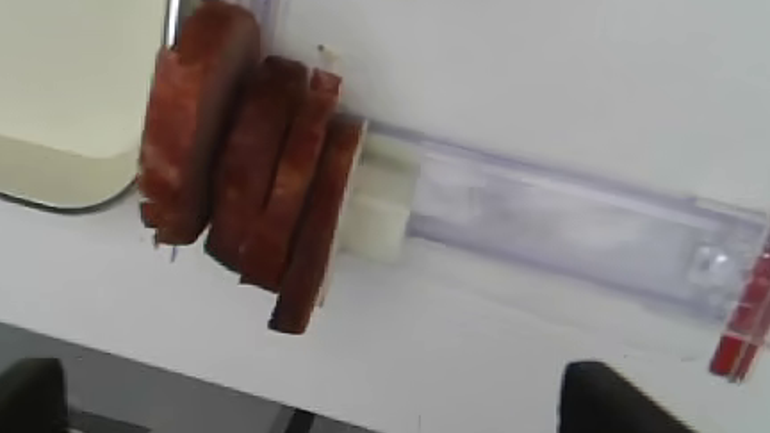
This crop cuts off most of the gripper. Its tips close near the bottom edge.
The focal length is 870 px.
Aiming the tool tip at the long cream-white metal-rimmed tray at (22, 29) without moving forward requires 9 centimeters left and 2 centimeters up.
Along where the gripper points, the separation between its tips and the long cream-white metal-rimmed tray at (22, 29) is 17 centimeters.
